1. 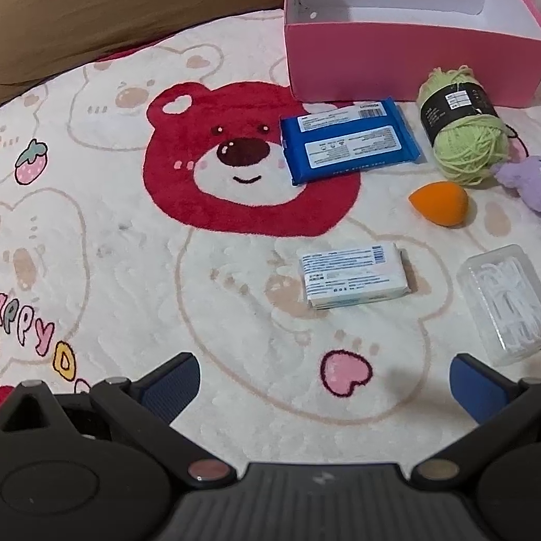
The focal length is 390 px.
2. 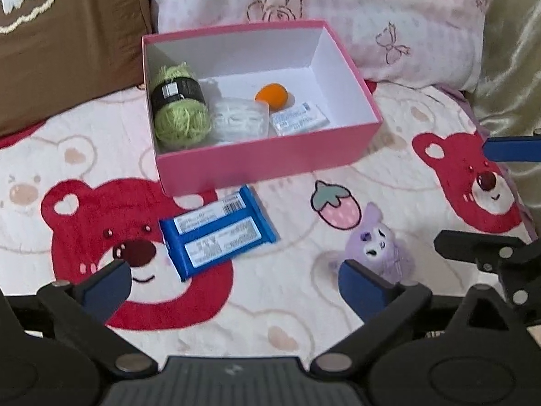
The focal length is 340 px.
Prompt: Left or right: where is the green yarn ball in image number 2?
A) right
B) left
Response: B)

